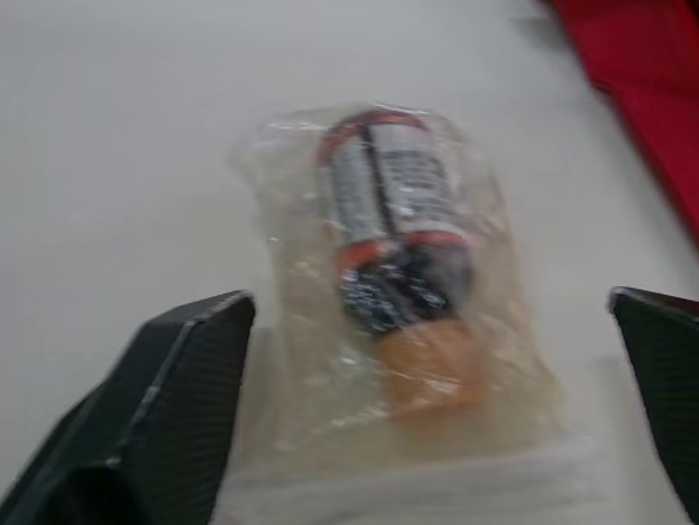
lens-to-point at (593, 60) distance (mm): 169
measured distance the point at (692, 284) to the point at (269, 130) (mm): 112
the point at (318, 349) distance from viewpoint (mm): 110
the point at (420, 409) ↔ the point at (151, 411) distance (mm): 52
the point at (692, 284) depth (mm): 129
